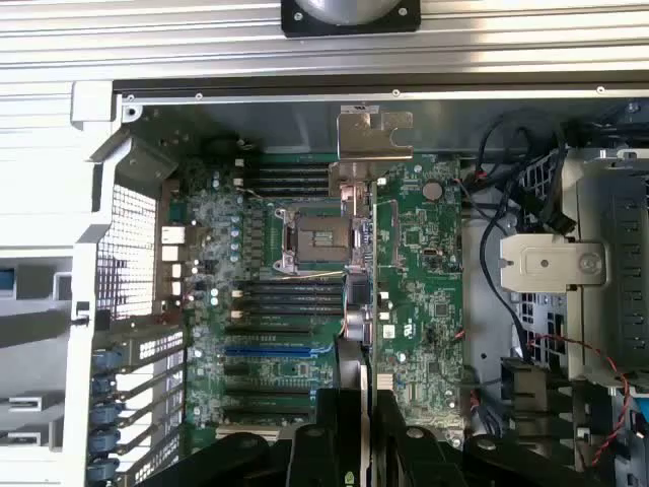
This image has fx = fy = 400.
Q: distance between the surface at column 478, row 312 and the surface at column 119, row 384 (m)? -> Approx. 0.334 meters.
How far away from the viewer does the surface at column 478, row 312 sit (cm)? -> Approx. 40.6 centimeters.
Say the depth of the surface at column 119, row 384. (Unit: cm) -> Approx. 30.7 centimeters.
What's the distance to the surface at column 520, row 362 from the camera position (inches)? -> Approx. 13.3 inches.
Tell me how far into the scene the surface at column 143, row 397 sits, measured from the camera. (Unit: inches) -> Approx. 13.1 inches.
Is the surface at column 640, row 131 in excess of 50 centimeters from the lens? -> Nope.
